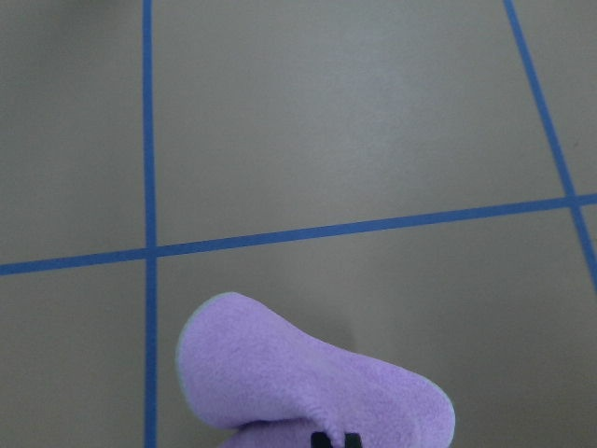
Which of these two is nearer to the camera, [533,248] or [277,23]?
[533,248]

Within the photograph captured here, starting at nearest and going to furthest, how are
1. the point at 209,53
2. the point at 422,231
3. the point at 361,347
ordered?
the point at 361,347 < the point at 422,231 < the point at 209,53

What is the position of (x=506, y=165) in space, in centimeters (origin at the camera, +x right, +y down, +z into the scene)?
(21.1, -5.8, 43.8)

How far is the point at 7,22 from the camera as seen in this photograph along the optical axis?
0.49m

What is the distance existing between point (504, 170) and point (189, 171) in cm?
31.9

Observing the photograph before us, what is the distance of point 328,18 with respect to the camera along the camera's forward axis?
48.7 cm

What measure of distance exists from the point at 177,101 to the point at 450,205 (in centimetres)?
30.1

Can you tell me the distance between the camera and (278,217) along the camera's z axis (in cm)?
42.9

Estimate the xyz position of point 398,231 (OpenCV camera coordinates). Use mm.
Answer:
(98, 8, 426)

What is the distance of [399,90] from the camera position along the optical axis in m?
0.46

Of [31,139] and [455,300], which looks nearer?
[455,300]

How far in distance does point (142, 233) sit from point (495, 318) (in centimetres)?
34.2

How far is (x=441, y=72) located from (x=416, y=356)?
29.7 centimetres

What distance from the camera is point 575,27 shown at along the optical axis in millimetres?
482

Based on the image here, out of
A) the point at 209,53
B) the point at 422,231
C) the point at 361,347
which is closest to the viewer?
the point at 361,347

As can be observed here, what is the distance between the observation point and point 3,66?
1.530 ft

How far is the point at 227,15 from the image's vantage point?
0.49m

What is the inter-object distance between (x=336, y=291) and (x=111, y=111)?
0.30 meters

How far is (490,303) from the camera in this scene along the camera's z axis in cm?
40.2

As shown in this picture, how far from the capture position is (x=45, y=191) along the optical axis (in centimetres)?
43.0

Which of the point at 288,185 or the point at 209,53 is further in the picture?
the point at 209,53

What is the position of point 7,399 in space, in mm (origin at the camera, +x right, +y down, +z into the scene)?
(-257, 157, 378)

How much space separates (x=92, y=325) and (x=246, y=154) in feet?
0.72
